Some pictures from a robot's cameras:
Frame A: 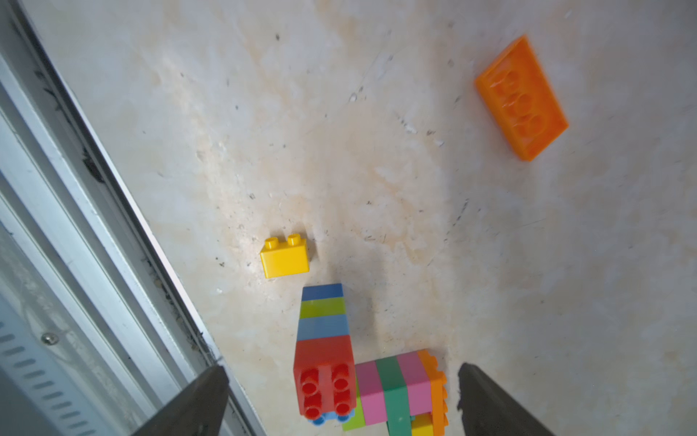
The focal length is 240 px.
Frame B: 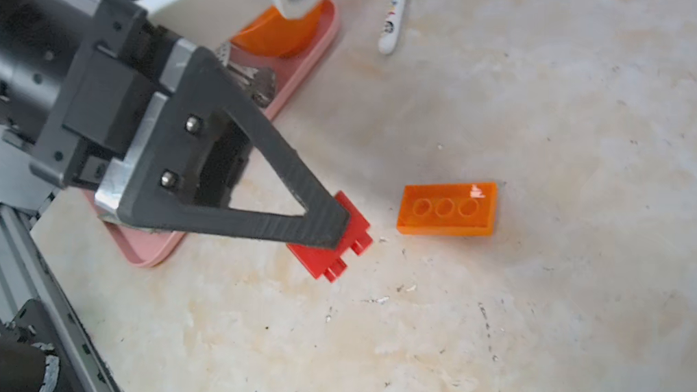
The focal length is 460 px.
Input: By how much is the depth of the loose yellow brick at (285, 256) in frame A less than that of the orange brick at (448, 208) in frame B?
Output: 13.4 centimeters.
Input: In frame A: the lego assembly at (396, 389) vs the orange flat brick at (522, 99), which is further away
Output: The lego assembly.
